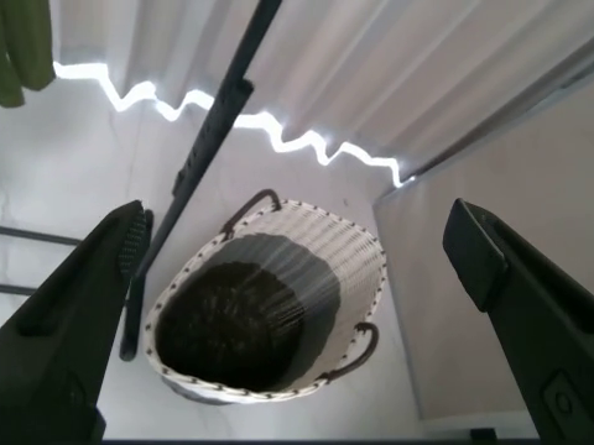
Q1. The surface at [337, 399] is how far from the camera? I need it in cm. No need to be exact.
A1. Depth: 117 cm.

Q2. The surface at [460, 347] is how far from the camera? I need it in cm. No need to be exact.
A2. Depth: 123 cm.

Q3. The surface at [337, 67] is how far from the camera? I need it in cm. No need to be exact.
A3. Depth: 127 cm.

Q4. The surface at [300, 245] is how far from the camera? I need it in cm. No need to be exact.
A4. Depth: 95 cm.

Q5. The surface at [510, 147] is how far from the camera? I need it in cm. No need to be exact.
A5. Depth: 124 cm.

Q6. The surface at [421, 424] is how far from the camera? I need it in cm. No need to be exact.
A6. Depth: 128 cm.

